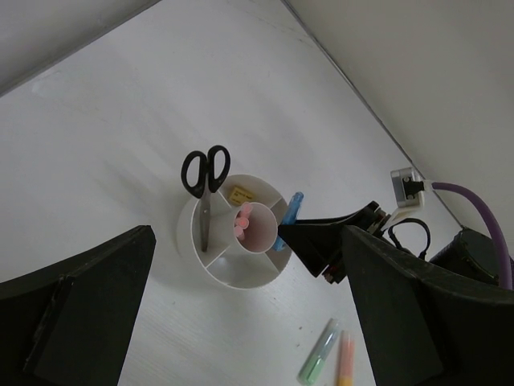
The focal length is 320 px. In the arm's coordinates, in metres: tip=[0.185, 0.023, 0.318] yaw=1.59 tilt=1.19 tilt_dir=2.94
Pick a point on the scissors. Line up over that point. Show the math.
Scissors: pixel (207, 184)
Spot straight below the gripper: (139, 260)
Offset right in the picture ≈ 0.053 m
Offset up in the picture ≈ 0.085 m
Picture right, in the arm's axes = (cos(yaw), sin(yaw)) = (cos(1.59), sin(1.59)) = (-0.019, 1.000)
Picture up, in the arm's axes = (-sin(yaw), cos(yaw)) = (-1.000, -0.019)
Move = offset right × picture right + offset up × picture up = 0.053 × (-0.019, 1.000) + 0.085 × (-1.000, -0.019) = (-0.086, 0.051) m
New position = tip + move = (0.185, 0.023) + (-0.086, 0.051) = (0.099, 0.074) m
Distance to move = √((-0.086)² + 0.051²) = 0.100 m
Lined up before the move (within 0.02 m)? 0.100 ≥ 0.02, so no
